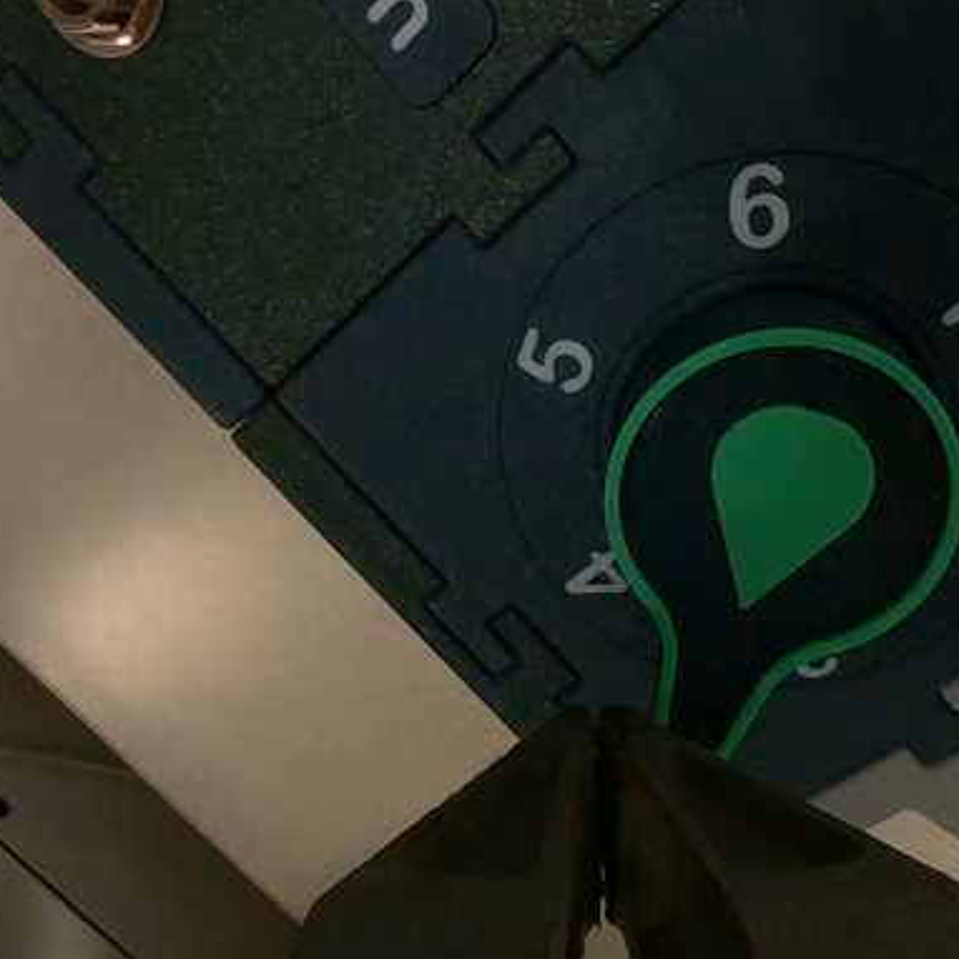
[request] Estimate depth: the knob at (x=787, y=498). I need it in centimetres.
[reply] 12.5 centimetres or so.
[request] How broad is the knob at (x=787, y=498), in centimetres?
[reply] About 4.1 centimetres across.
